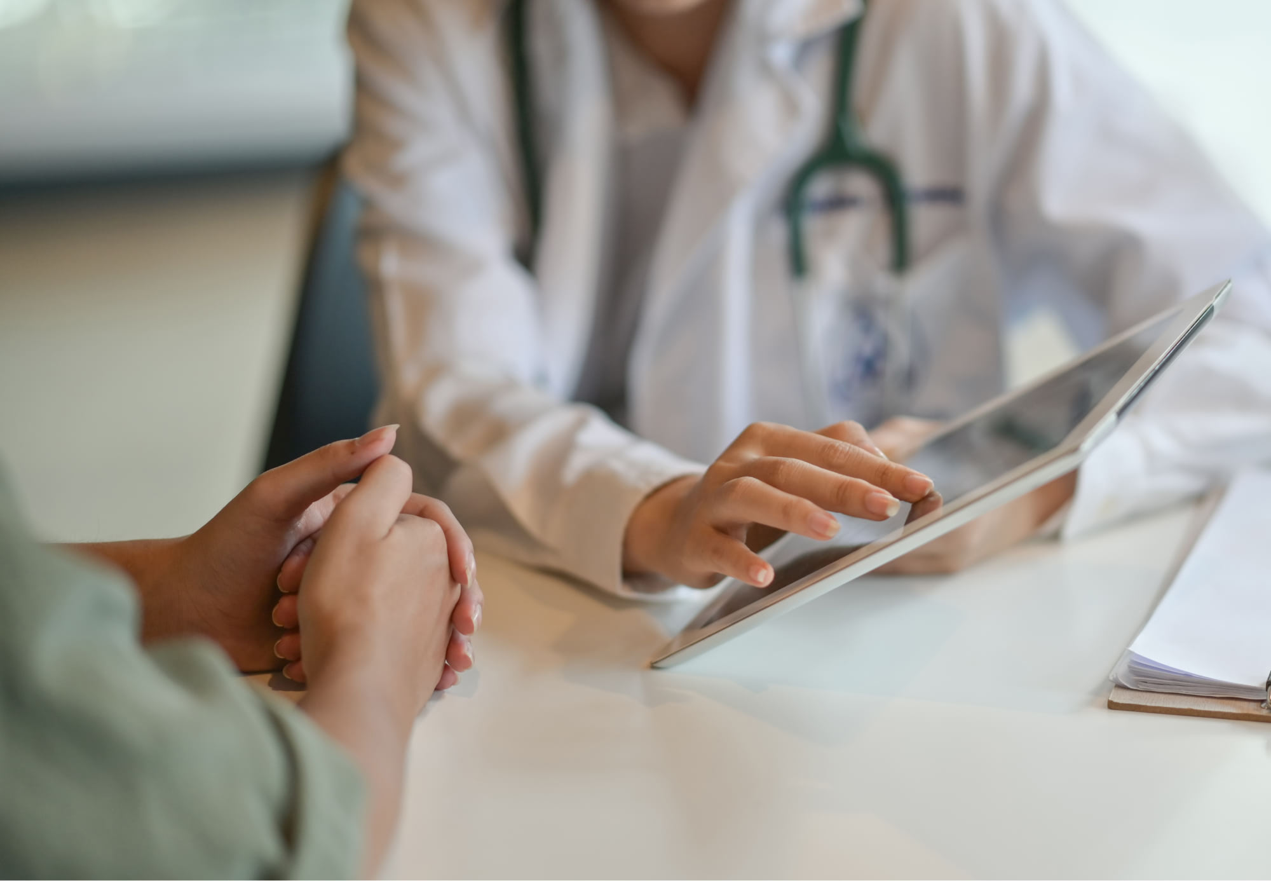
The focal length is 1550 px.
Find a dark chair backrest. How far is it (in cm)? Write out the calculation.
Location: (328, 343)
Edges: (312, 447), (348, 185)
Size in the image = √((348 − 312)² + (447 − 185)²) = 264 px
Actual size ≈ 17.9 cm
Depth = focal length × actual size / size in the image = 1550 × 17.9 / 264 = 105.1 cm
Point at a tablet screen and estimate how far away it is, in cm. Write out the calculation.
Location: (968, 459)
Edges: (698, 623), (1174, 314)
Size in the image = √((1174 − 698)² + (623 − 314)²) = 568 px
Actual size ≈ 23.2 cm
Depth = focal length × actual size / size in the image = 1550 × 23.2 / 568 = 63.3 cm
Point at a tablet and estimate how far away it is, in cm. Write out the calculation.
Location: (966, 470)
Edges: (656, 663), (1230, 287)
Size in the image = √((1230 − 656)² + (663 − 287)²) = 686 px
Actual size ≈ 26.9 cm
Depth = focal length × actual size / size in the image = 1550 × 26.9 / 686 = 60.8 cm
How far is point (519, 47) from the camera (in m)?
1.034
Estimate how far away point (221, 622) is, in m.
0.615
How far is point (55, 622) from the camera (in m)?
0.437
